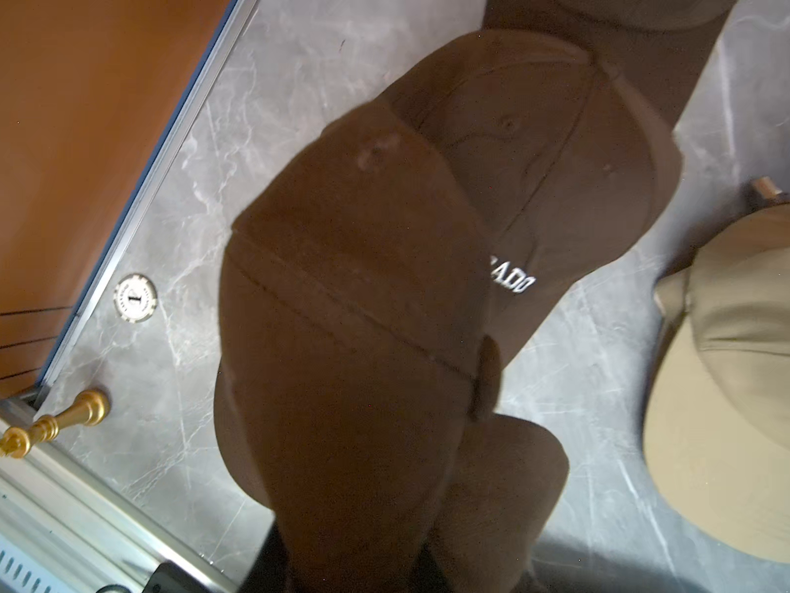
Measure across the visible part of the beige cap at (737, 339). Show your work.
Real size: about 21.8 cm
Edge pixels: (737, 222), (737, 549)
Size in the image = 549 - 222 = 327 px
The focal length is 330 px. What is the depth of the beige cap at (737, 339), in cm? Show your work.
Distance = focal length * real size / size in the image = 330 * 21.8 / 327 = 22.0 cm
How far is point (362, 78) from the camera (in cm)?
27.1
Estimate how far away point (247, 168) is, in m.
0.283
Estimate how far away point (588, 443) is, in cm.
26.8
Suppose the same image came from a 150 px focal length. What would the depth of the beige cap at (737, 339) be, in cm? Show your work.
Distance = focal length * real size / size in the image = 150 * 21.8 / 327 = 10.0 cm
